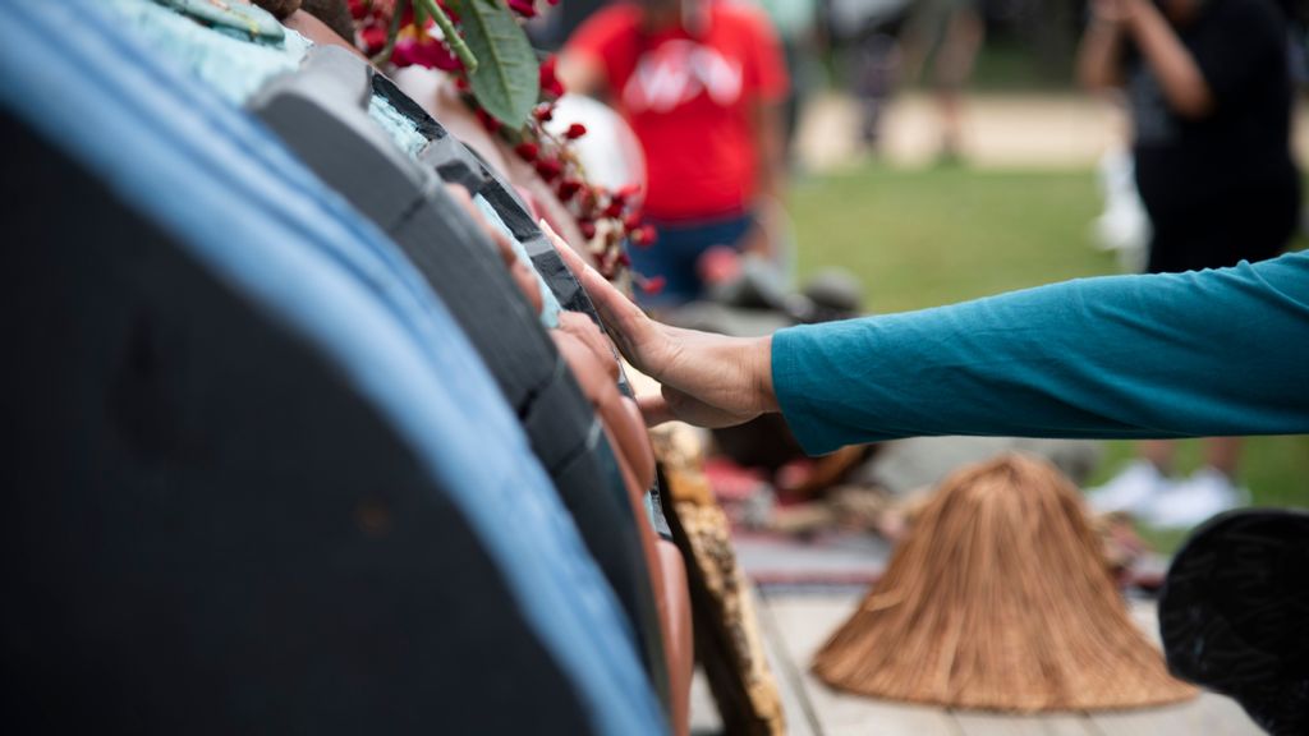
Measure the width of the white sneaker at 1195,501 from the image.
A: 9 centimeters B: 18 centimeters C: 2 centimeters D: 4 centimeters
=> A: 9 centimeters
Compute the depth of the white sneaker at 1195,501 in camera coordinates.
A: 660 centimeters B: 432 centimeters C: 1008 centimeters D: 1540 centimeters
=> B: 432 centimeters
